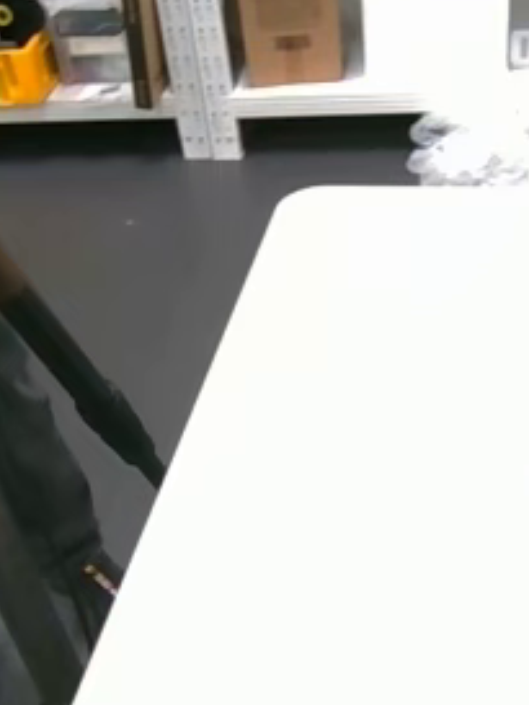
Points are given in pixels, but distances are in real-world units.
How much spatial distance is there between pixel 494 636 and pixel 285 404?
289 mm

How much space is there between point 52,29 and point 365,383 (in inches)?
87.69

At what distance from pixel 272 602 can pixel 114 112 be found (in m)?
2.33

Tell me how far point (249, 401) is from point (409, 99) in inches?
78.70

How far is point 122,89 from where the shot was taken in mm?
2838

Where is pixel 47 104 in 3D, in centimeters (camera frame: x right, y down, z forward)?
(-55.2, -62.4, 283.1)

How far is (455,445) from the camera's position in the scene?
75.9 cm

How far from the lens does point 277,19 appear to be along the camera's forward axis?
2716mm

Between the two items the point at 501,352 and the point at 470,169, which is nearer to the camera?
the point at 501,352

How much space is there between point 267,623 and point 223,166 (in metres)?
2.24

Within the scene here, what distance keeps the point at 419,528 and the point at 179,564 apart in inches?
6.57

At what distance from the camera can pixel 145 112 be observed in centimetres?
279.9

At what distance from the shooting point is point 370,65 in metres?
2.72

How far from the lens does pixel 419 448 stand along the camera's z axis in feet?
2.50

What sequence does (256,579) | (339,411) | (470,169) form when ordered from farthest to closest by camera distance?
(470,169) > (339,411) > (256,579)

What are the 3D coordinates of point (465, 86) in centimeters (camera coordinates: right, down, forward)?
(51.7, -66.6, 269.1)

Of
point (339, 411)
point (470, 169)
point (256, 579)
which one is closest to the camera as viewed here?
point (256, 579)

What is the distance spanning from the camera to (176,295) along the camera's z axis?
225.6 cm

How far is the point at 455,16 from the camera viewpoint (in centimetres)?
261.3

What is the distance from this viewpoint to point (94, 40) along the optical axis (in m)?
2.80

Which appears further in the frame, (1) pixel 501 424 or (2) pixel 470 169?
(2) pixel 470 169

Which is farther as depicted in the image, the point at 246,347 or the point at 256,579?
the point at 246,347

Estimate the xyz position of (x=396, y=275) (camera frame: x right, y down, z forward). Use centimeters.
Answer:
(12.5, -7.0, 97.5)
